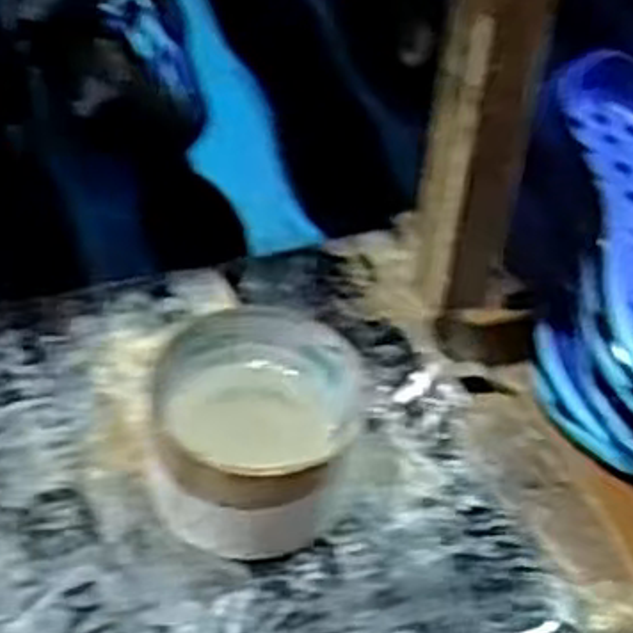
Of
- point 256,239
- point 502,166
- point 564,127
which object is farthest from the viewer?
point 256,239

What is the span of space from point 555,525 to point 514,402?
5.7 cm

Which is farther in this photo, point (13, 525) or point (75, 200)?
point (75, 200)

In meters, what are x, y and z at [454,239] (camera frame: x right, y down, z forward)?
(0.050, -0.028, 0.448)

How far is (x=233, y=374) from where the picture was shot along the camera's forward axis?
44.9 centimetres

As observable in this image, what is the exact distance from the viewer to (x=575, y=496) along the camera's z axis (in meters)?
0.476

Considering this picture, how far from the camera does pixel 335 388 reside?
0.444 meters

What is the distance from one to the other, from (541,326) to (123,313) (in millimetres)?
177

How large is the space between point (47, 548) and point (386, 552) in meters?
0.127

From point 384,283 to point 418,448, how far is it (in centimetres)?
9.0

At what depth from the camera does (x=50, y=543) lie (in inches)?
17.27

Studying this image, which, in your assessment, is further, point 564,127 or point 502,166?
point 564,127

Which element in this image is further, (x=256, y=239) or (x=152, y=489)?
(x=256, y=239)

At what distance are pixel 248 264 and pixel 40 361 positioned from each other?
0.108m

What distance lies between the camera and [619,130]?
1.642ft

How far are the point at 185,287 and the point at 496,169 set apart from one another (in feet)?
0.539

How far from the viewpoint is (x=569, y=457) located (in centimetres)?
48.4

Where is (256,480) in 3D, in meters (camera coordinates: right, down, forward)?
(-0.020, 0.056, 0.408)

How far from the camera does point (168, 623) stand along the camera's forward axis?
0.415 meters

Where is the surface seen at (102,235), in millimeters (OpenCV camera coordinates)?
(-113, -42, 634)

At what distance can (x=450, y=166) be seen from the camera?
424mm

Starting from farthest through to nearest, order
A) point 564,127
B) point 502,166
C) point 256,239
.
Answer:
point 256,239 > point 564,127 > point 502,166

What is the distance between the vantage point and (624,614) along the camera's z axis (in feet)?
1.443
